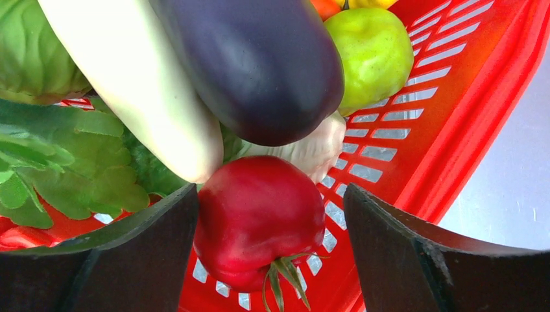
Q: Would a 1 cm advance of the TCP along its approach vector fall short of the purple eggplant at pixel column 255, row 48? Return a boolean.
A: True
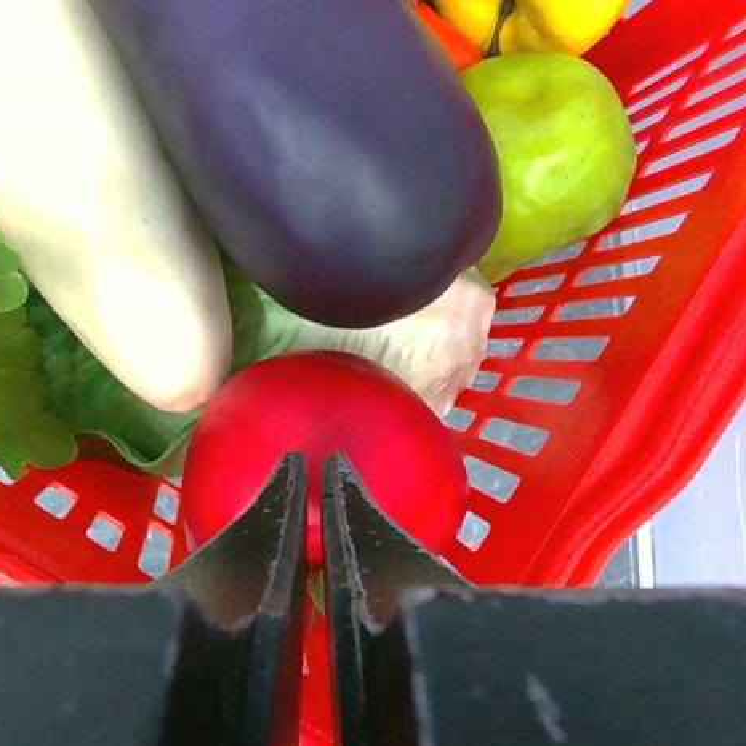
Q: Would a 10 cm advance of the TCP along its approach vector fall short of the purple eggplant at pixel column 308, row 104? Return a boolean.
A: False
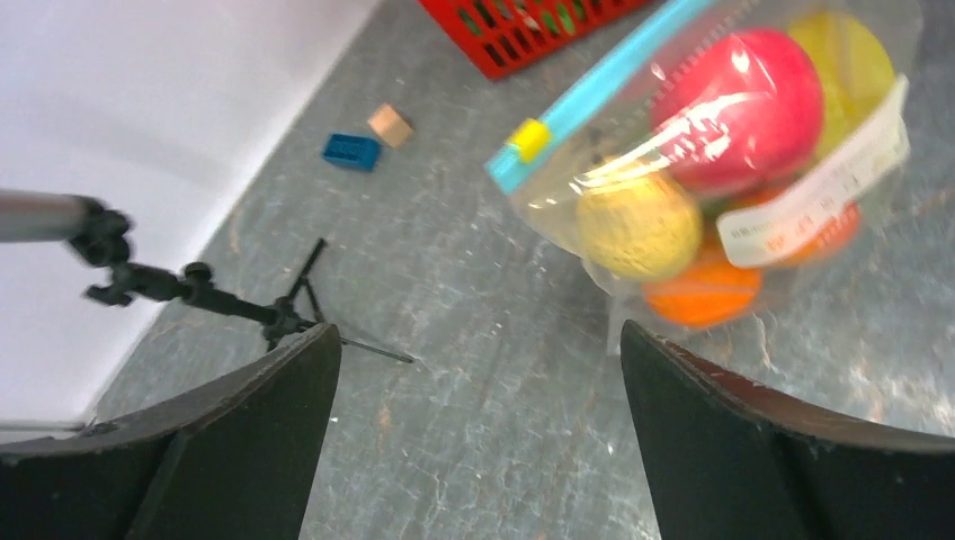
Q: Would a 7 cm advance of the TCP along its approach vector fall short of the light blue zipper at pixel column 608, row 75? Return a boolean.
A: True
